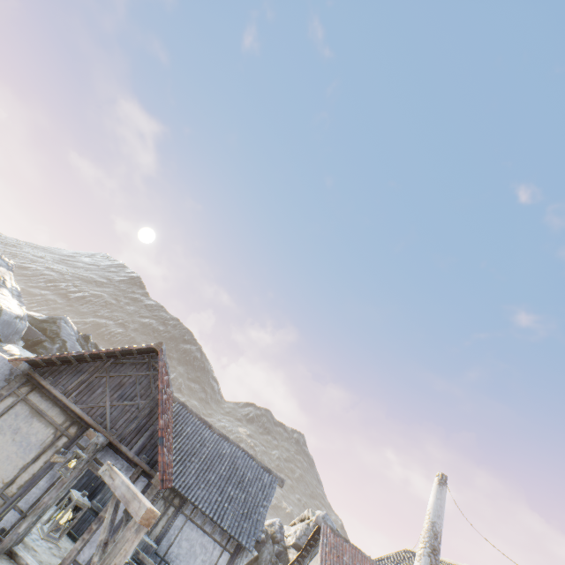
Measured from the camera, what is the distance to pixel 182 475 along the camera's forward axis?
501 inches

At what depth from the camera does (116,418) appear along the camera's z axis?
9078 millimetres

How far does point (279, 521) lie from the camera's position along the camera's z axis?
886 inches

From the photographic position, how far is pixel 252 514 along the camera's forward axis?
12961 mm

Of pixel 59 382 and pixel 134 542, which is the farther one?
pixel 59 382

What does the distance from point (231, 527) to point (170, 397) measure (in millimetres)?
6236

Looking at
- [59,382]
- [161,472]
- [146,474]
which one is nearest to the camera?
[161,472]

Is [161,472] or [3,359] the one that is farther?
[3,359]

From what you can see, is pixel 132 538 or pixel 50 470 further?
pixel 50 470

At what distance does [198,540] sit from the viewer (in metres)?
12.1

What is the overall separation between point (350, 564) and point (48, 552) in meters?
13.4

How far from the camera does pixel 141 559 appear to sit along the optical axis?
9758 millimetres

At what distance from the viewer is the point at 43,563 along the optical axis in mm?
7852

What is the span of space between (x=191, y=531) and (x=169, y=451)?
15.3ft

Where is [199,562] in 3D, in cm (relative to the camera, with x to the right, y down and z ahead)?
(-342, 1162, 1171)

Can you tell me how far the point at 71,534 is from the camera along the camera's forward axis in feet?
33.7

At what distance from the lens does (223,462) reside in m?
14.4

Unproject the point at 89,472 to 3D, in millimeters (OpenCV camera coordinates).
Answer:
(-8626, 8507, 12633)

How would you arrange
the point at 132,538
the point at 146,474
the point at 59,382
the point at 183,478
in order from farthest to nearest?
the point at 183,478 → the point at 59,382 → the point at 146,474 → the point at 132,538

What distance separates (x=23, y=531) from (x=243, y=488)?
8811 millimetres

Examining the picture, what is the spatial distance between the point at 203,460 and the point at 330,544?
795cm

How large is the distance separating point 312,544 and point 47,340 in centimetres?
2495

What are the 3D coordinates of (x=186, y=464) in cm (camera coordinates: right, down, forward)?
(-452, 860, 1333)
